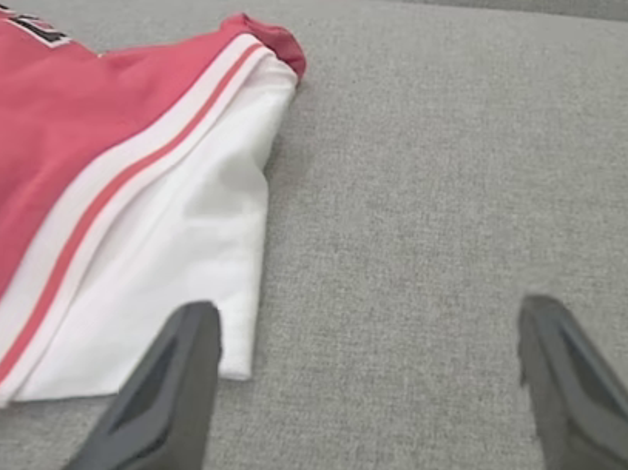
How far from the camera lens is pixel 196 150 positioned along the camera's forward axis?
9.64 inches

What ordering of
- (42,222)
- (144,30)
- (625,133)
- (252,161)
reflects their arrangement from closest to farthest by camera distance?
(42,222) < (252,161) < (625,133) < (144,30)

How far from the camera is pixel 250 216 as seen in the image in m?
0.237

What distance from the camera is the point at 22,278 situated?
0.212 meters

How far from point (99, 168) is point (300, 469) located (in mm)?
110

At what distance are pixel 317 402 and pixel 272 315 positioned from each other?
0.107 feet

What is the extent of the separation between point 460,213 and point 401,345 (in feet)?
0.205

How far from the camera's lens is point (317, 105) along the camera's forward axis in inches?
12.11

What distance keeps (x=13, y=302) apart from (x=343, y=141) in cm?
13.1

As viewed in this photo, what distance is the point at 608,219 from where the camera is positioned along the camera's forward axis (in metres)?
0.247

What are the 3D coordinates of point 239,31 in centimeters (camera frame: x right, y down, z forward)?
(-2.7, -7.5, 28.2)

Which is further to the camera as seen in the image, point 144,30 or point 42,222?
point 144,30

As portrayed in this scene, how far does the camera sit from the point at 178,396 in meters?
0.086

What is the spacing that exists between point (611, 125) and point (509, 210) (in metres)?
0.077

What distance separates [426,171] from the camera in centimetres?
27.0

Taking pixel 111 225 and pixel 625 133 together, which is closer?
pixel 111 225

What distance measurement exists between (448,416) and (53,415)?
0.100 meters

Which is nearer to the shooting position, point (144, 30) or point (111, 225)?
point (111, 225)

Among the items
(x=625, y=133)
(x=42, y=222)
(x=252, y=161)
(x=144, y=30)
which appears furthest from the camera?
(x=144, y=30)

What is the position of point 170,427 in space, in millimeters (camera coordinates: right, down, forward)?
(-15, 21, 82)

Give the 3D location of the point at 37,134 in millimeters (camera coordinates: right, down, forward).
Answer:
(-84, -31, 237)

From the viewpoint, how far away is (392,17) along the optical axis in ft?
1.291

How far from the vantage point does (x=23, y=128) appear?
0.237 meters
